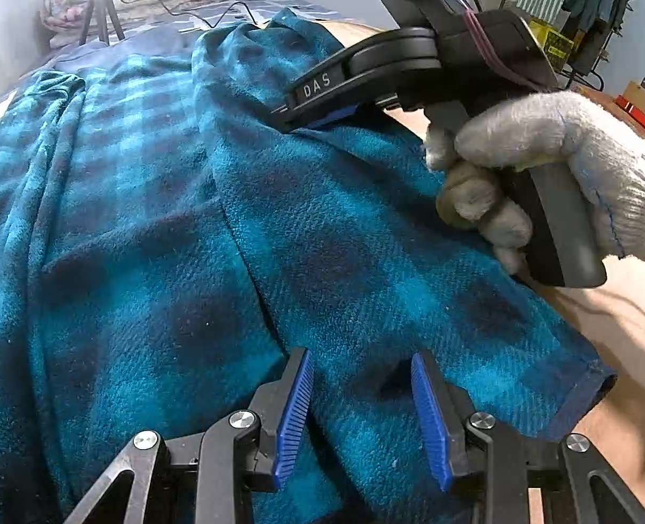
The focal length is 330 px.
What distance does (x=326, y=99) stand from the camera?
0.397 feet

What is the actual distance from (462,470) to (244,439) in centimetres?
5.2

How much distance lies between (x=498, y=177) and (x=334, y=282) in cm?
8.5

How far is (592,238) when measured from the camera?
10.4cm

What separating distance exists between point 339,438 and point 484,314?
79 millimetres

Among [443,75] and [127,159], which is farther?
[127,159]

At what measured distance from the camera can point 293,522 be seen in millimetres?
78

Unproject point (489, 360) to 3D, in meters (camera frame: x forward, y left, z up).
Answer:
(0.113, -0.066, -0.039)

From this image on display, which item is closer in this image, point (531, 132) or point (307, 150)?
point (531, 132)

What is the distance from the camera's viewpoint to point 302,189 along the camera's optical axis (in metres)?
0.148

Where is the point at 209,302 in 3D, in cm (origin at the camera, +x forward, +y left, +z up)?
(11.3, 4.1, -1.4)

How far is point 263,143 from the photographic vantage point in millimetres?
170

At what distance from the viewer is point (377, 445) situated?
0.094 meters

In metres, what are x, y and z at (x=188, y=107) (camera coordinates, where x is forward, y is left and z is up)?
(0.230, 0.112, 0.125)

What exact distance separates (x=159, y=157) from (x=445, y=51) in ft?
0.555

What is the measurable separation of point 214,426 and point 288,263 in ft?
0.228

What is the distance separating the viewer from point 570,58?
143.3 centimetres

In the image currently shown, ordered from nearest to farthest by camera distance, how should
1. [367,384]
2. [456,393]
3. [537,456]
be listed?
[537,456], [456,393], [367,384]

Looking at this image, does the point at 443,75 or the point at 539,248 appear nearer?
the point at 443,75

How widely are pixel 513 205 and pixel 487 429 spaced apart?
0.098 m

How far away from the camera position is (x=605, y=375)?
0.101 meters

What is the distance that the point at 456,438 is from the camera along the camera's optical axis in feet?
0.217

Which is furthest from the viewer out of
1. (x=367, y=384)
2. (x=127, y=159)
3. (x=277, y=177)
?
(x=127, y=159)
